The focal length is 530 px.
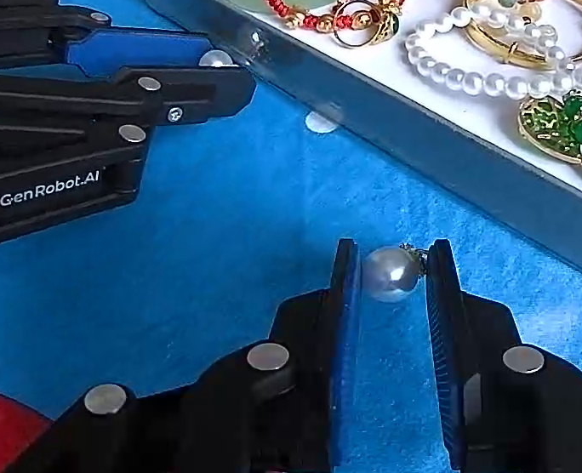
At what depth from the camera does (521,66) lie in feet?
0.568

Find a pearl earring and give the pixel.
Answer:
(217, 59)

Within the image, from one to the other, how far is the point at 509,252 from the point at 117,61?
0.479 feet

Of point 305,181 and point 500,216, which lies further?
point 305,181

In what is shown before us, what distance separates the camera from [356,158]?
0.167m

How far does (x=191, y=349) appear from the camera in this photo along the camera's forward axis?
0.142m

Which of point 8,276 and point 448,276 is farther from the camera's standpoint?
point 8,276

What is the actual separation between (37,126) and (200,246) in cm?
6.2

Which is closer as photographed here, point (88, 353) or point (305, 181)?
point (88, 353)

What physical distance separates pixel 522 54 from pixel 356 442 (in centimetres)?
14.4

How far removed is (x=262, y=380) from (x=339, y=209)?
0.286 ft

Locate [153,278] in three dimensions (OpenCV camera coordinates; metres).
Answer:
(-0.042, 0.014, 0.156)

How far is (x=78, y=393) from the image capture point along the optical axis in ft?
0.457

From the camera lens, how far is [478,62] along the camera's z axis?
0.585 feet

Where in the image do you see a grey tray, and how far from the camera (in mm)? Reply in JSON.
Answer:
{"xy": [470, 156], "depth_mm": 130}

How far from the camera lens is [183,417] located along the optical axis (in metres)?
0.072

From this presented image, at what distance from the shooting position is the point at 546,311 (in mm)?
127

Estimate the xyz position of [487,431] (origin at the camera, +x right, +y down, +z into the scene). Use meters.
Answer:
(0.027, 0.030, 0.069)

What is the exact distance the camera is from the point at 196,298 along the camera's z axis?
0.492 ft
